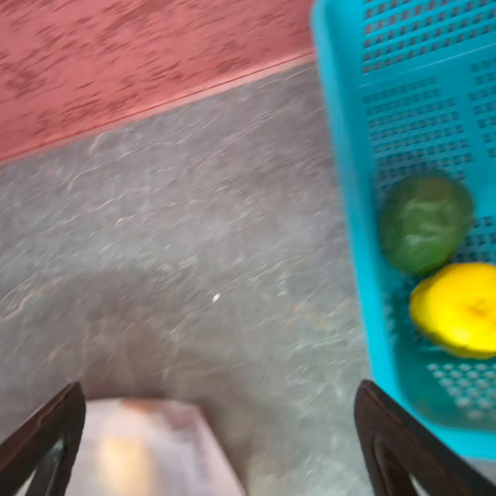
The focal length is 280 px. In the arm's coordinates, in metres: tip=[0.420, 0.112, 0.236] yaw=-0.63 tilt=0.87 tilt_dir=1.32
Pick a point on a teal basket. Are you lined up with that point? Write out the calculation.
Teal basket: at (475, 88)
Where the gripper would land if lowered straight down: (299, 358)
Offset right in the picture ≈ 0.199 m
Offset up in the picture ≈ 0.240 m
Picture right, in the arm's axes = (cos(yaw), sin(yaw)) = (cos(-0.63), sin(-0.63)) = (0.808, -0.589)
Picture up, in the arm's axes = (-sin(yaw), cos(yaw)) = (0.589, 0.808)
Move = offset right × picture right + offset up × picture up = 0.199 × (0.808, -0.589) + 0.240 × (0.589, 0.808) = (0.302, 0.077) m
Goal = tip + move = (0.420, 0.112) + (0.302, 0.077) = (0.722, 0.189) m
Length of the move = √(0.302² + 0.077²) = 0.312 m
Lined up (within 0.02 m)? 0.312 ≥ 0.02, so no
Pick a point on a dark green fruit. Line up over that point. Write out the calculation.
Dark green fruit: at (428, 207)
Where the gripper would land if lowered straight down: (299, 358)
Offset right in the picture ≈ 0.118 m
Offset up in the picture ≈ 0.107 m
Picture right, in the arm's axes = (cos(yaw), sin(yaw)) = (cos(-0.63), sin(-0.63)) = (0.808, -0.589)
Picture up, in the arm's axes = (-sin(yaw), cos(yaw)) = (0.589, 0.808)
Move = offset right × picture right + offset up × picture up = 0.118 × (0.808, -0.589) + 0.107 × (0.589, 0.808) = (0.158, 0.017) m
Goal = tip + move = (0.420, 0.112) + (0.158, 0.017) = (0.578, 0.129) m
Length of the move = √(0.158² + 0.017²) = 0.159 m
Lined up already (within 0.02 m)? 0.159 ≥ 0.02, so no
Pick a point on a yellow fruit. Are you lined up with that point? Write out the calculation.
Yellow fruit: at (469, 305)
Where the gripper would land if lowered straight down: (299, 358)
Offset right in the picture ≈ 0.129 m
Offset up in the picture ≈ 0.037 m
Picture right, in the arm's axes = (cos(yaw), sin(yaw)) = (cos(-0.63), sin(-0.63)) = (0.808, -0.589)
Picture up, in the arm's axes = (-sin(yaw), cos(yaw)) = (0.589, 0.808)
Move = offset right × picture right + offset up × picture up = 0.129 × (0.808, -0.589) + 0.037 × (0.589, 0.808) = (0.126, -0.046) m
Goal = tip + move = (0.420, 0.112) + (0.126, -0.046) = (0.546, 0.066) m
Length of the move = √(0.126² + (-0.046)²) = 0.134 m
Lined up (within 0.02 m)? 0.134 ≥ 0.02, so no
